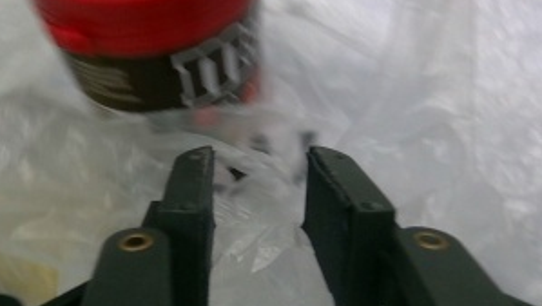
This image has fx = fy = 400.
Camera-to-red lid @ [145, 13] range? Roughly 8.6 centimeters from the viewpoint.
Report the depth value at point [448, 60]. I'd say 17.8 centimeters.
